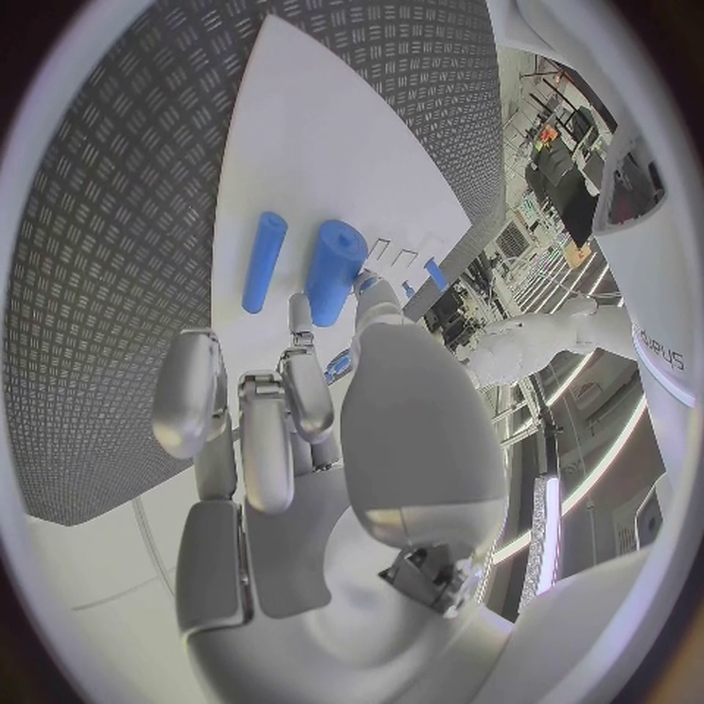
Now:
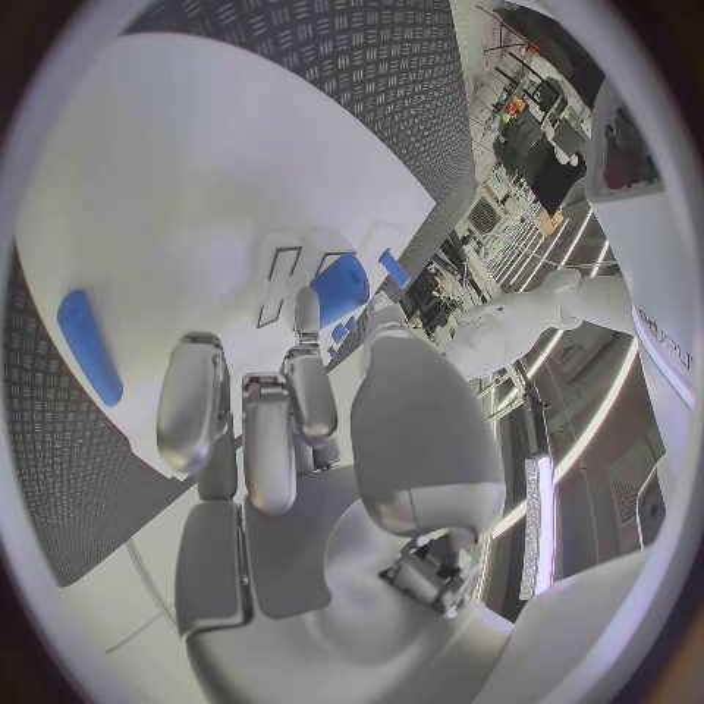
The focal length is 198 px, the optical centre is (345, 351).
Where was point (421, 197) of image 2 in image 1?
[458, 213]
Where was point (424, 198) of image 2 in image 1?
[461, 215]
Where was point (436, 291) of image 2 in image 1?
[460, 309]
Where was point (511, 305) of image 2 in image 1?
[529, 323]
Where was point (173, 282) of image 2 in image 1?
[294, 240]
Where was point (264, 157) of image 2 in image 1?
[374, 172]
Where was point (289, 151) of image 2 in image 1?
[388, 172]
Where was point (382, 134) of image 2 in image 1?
[441, 168]
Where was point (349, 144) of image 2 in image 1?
[421, 173]
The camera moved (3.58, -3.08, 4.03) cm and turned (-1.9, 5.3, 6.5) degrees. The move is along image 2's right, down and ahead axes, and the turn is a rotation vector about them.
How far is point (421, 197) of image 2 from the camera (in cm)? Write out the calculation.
In image 1: (458, 213)
Lens distortion: too large to triangulate
Estimated depth ≈ 21.4 cm
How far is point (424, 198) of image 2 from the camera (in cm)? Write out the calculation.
In image 1: (461, 215)
Lens distortion: too large to triangulate
Estimated depth ≈ 22.2 cm
